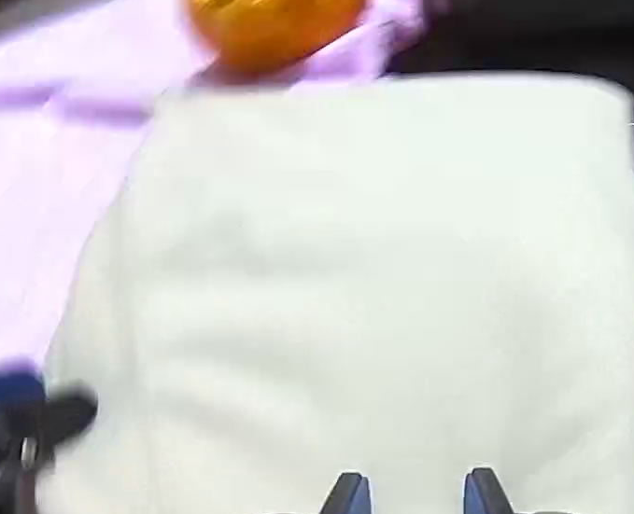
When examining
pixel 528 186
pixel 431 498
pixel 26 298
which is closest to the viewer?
pixel 431 498

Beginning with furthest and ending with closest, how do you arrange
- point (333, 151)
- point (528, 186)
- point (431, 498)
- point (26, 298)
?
point (26, 298), point (333, 151), point (528, 186), point (431, 498)

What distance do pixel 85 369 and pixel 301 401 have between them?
7.8 centimetres

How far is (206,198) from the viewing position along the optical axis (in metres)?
0.241

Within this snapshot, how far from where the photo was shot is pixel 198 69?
39.8 cm

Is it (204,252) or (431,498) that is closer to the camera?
(431,498)

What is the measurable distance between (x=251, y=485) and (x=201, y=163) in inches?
5.00

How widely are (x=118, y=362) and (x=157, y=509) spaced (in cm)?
5.4

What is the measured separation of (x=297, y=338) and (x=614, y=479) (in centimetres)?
9.5

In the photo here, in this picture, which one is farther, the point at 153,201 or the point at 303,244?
the point at 153,201

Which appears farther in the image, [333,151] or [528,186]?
[333,151]

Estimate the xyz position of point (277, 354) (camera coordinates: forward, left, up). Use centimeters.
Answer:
(19.6, 1.1, -2.7)

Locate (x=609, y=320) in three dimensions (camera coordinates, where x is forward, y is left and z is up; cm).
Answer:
(17.2, -7.6, -1.6)

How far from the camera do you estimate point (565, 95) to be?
238 millimetres

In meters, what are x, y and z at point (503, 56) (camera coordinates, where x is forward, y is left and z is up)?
(0.328, -0.089, 0.101)

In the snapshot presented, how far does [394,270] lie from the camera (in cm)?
20.1

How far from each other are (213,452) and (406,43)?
238mm

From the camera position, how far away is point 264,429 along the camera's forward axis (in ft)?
0.597

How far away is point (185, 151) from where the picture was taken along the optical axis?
0.262 metres

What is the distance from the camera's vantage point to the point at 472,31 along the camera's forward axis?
329 millimetres

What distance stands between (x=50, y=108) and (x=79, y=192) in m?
0.126

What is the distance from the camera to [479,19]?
12.68 inches

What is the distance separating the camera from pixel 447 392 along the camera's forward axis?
0.174m
